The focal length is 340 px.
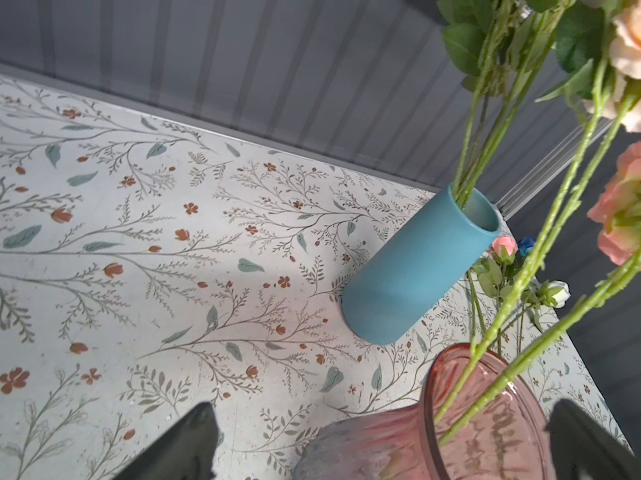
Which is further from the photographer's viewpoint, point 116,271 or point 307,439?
point 116,271

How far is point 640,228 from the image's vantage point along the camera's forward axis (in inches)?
6.95

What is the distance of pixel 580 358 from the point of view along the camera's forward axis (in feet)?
1.99

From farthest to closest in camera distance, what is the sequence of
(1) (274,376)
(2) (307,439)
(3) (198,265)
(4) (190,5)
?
(4) (190,5)
(3) (198,265)
(1) (274,376)
(2) (307,439)

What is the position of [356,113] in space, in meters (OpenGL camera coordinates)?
(0.068, 0.211, -0.592)

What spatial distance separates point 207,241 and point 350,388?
0.772ft

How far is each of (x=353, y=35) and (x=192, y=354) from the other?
17.46 inches

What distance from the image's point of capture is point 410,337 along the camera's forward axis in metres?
0.47

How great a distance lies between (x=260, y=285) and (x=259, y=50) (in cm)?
31.3

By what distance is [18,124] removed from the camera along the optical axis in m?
0.43

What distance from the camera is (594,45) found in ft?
0.54

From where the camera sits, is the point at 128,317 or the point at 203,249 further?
the point at 203,249

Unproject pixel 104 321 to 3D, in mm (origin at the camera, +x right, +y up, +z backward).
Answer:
(-190, -68, -352)

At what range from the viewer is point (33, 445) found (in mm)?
291

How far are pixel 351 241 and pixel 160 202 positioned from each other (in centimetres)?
25.8

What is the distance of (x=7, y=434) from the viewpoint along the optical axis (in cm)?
29.0

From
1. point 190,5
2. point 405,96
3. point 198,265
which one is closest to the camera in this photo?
point 198,265

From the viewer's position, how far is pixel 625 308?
57.8 cm

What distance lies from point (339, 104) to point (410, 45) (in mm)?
145

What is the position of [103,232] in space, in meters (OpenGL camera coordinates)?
(-0.218, 0.009, -0.399)

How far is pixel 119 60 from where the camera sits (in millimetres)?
498

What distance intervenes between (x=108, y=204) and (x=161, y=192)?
0.05 metres
